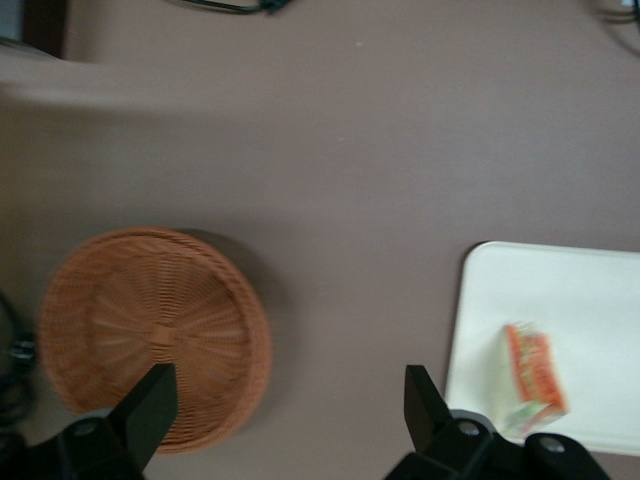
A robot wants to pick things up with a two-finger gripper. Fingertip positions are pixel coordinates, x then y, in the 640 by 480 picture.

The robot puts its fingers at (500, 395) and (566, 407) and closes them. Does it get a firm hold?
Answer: Yes

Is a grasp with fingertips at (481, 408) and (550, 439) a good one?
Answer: No

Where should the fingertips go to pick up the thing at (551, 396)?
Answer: [[497, 387], [572, 399]]

